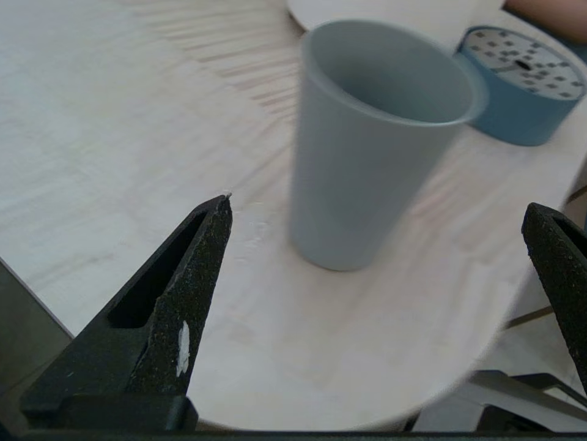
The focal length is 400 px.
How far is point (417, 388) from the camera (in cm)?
19.4
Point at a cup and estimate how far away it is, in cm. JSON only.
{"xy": [392, 97], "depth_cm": 20.5}
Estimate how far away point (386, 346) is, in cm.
20.6
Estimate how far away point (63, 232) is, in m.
0.205
